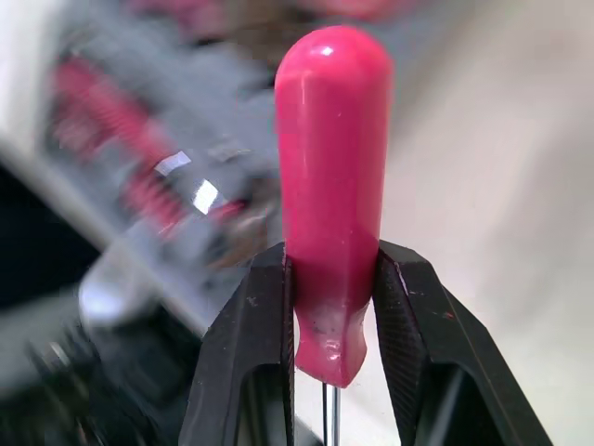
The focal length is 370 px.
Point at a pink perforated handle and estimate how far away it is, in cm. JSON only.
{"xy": [332, 88], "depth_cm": 6.5}
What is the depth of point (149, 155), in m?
0.212
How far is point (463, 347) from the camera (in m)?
0.061
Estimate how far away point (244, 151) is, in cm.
18.1
